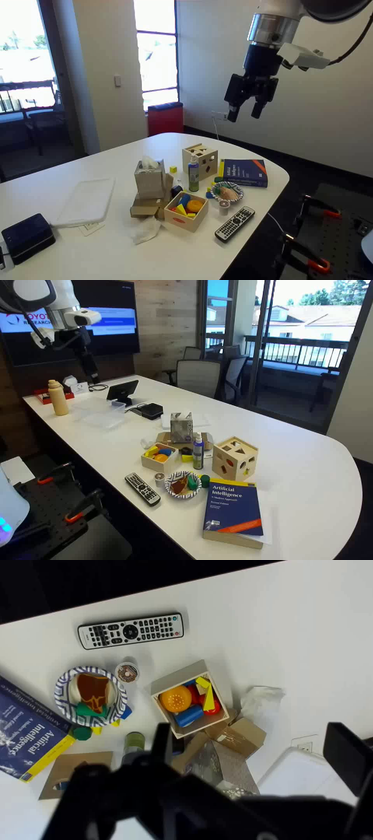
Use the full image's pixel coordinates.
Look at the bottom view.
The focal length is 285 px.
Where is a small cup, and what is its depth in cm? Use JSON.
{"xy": [127, 672], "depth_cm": 58.4}
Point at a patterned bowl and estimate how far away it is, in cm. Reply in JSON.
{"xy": [119, 688], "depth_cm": 60.1}
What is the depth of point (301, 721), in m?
0.757
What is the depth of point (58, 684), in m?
0.589
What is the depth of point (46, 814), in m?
0.831
